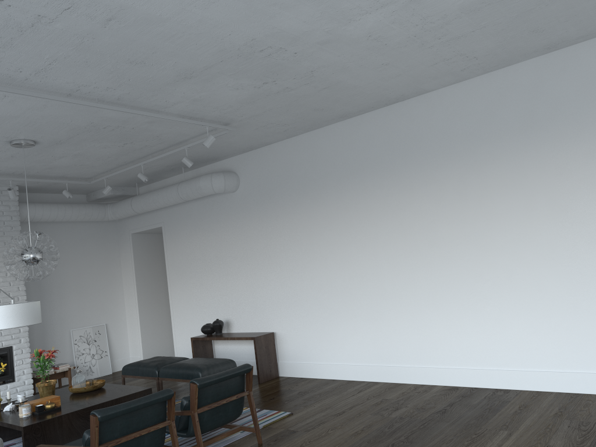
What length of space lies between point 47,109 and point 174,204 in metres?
3.89

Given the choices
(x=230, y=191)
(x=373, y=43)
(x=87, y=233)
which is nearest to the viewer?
(x=373, y=43)

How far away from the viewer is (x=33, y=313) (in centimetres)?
452

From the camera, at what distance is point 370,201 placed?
6.23 m

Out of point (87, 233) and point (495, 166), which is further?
point (87, 233)

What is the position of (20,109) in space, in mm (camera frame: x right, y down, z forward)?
(-2554, -1046, 4744)

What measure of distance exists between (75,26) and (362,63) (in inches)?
94.6

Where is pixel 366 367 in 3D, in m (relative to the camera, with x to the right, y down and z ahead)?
(0.84, 1.75, 6.28)

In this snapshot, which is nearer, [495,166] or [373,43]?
[373,43]

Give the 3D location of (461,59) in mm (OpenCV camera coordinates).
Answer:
(1526, -1537, 4825)

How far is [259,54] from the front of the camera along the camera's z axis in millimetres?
4169

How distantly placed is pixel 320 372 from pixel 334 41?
4.29 metres

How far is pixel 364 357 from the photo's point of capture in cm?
632

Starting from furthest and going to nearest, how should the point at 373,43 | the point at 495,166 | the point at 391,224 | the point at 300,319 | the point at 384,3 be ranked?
the point at 300,319, the point at 391,224, the point at 495,166, the point at 373,43, the point at 384,3

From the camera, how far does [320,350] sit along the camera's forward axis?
674cm

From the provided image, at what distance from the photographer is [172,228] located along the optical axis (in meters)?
8.68

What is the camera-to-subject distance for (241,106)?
544 cm

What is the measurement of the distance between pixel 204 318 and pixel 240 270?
1.15 m

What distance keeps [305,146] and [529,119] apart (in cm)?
281

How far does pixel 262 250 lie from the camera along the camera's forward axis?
24.2ft

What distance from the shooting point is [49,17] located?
324 centimetres

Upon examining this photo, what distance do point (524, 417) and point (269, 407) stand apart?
8.47ft

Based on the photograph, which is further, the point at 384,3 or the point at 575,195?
the point at 575,195
